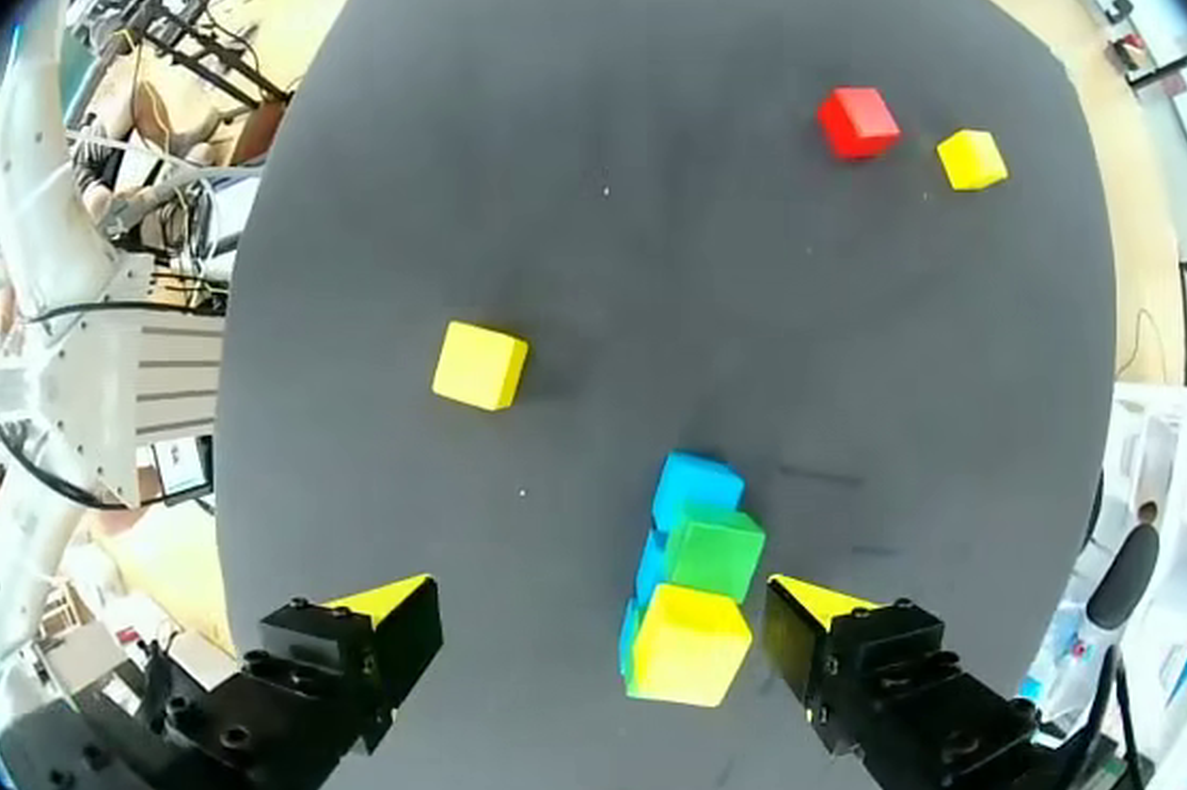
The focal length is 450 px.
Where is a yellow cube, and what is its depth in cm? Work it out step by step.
Position in the image: (479, 370)
Opposite edges: (469, 402), (490, 330)
Size in the image = sqrt((490 - 469)**2 + (402 - 330)**2) = 75 px
Physical size ~ 3.1 cm
Distance = focal length * physical size / size in the image = 450 * 3.1 / 75 = 18.6 cm
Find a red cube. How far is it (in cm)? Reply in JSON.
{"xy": [857, 120], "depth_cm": 16.4}
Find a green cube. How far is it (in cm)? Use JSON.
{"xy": [716, 545], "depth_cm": 15.5}
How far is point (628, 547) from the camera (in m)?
0.216
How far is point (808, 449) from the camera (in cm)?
21.1
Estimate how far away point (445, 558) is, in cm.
21.8
